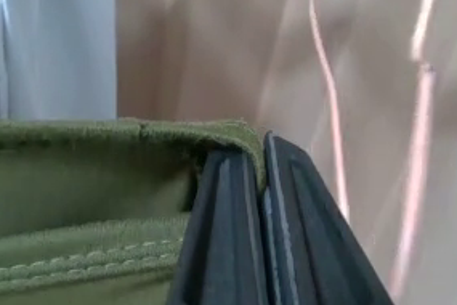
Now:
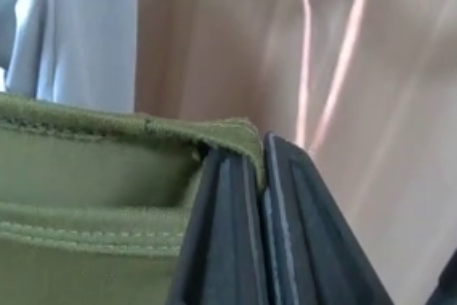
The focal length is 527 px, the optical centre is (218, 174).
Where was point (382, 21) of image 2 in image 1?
[388, 76]
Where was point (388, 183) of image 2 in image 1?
[398, 247]
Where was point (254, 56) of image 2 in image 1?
[249, 112]
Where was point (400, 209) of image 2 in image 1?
[411, 274]
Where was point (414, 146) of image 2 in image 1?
[426, 208]
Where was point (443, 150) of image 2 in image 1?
out of view
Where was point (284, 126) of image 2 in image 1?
hidden
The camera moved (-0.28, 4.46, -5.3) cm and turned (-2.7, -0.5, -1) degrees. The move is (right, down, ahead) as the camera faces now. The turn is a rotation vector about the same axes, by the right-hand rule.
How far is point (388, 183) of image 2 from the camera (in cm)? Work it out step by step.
Match in image 1: (398, 247)
Lens distortion: small
Corrected for the turn = (398, 247) rotated by (2.7, 0.5, 1) degrees = (401, 225)
Disparity in y = 225 - 183 = 42 px
Pixels from centre = 225 - 174 = 51 px
Depth = (focal length * move down - pixels from centre * move ahead) / disparity = (527 * 4.46 - 51 * (-5.3)) / 42 = (2350.42 - (-270.3)) / 42 = 2620.72 / 42 = 62.4 cm
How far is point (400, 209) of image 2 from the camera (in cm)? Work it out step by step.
Match in image 1: (411, 274)
Lens distortion: small
Corrected for the turn = (411, 274) rotated by (2.7, 0.5, 1) degrees = (413, 252)
Disparity in y = 252 - 209 = 43 px
Pixels from centre = 252 - 174 = 78 px
Depth = (focal length * move down - pixels from centre * move ahead) / disparity = (527 * 4.46 - 78 * (-5.3)) / 43 = (2350.42 - (-413.4)) / 43 = 2763.82 / 43 = 64.3 cm
